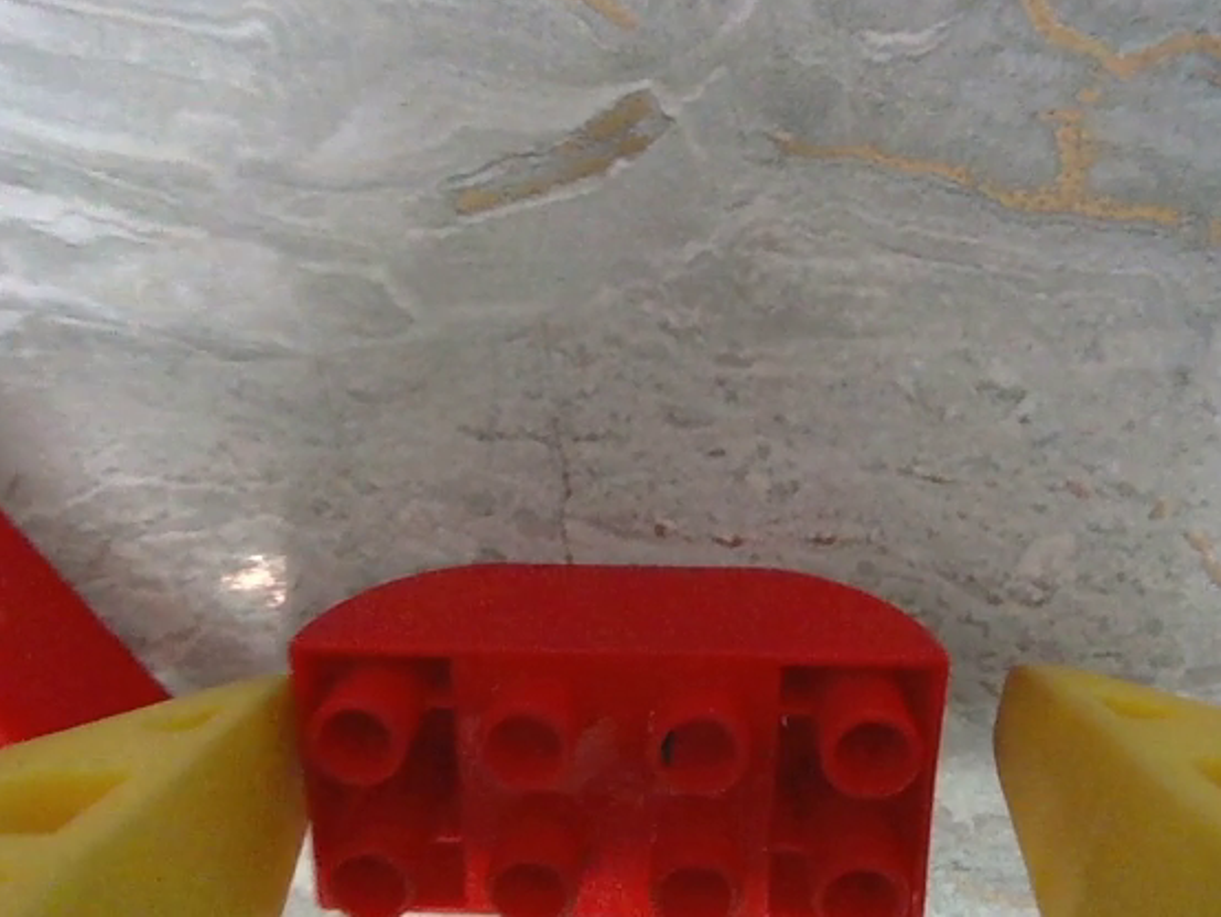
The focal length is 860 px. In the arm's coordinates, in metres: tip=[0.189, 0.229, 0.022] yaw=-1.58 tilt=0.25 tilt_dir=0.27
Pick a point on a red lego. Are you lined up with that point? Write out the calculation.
Red lego: pixel (538, 739)
Spot straight below the gripper: (660, 715)
Error right in the image ≈ -0.011 m
Error up in the image ≈ 0.005 m, after correcting for the viewing angle (in raw pixels, the point is below the landing spot)
Image right, in the arm's axes = (cos(yaw), sin(yaw)) = (cos(-1.58), sin(-1.58)) = (-0.009, -1.000)
Image up, in the arm's axes = (-sin(yaw), cos(yaw)) = (1.000, -0.009)
Move = error right × image right + error up × image up = -0.011 × (-0.009, -1.000) + 0.005 × (1.000, -0.009) = (0.005, 0.011) m
Target = tip + move = (0.189, 0.229) + (0.005, 0.011) = (0.194, 0.240) m
Distance to move = √(0.005² + 0.011²) = 0.012 m
Lined up (within 0.02 m)? 0.012 < 0.02, so yes
